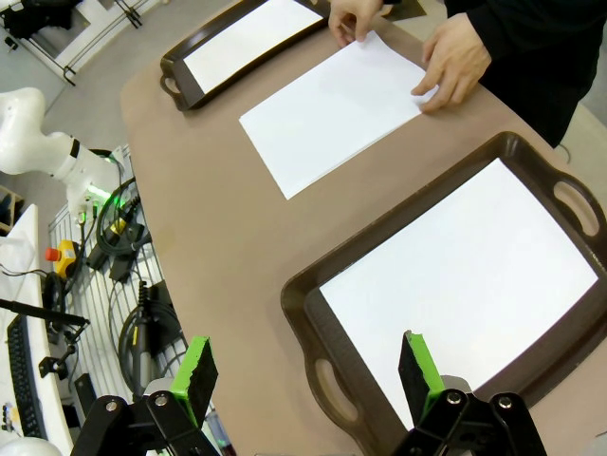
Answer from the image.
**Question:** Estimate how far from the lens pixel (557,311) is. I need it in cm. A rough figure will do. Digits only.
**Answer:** 32

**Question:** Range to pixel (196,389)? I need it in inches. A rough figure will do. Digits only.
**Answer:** 4

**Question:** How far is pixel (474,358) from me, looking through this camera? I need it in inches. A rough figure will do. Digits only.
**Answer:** 13

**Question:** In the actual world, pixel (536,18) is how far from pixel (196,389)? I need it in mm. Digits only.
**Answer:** 530

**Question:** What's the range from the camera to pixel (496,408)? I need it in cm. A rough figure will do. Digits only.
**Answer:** 8

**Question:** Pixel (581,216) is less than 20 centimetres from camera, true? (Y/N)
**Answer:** N

